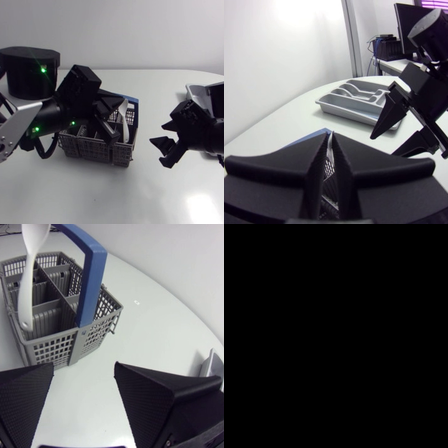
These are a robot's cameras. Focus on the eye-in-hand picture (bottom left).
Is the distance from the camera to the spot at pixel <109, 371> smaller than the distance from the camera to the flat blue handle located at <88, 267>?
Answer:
no
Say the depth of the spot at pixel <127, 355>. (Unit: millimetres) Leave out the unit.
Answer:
310
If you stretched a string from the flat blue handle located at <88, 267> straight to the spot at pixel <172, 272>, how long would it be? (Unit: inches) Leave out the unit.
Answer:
23.6
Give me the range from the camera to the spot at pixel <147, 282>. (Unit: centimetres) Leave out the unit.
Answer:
57.8
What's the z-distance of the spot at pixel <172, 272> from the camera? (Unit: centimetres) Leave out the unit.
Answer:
56.9
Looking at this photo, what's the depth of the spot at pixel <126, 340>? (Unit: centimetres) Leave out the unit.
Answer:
33.5
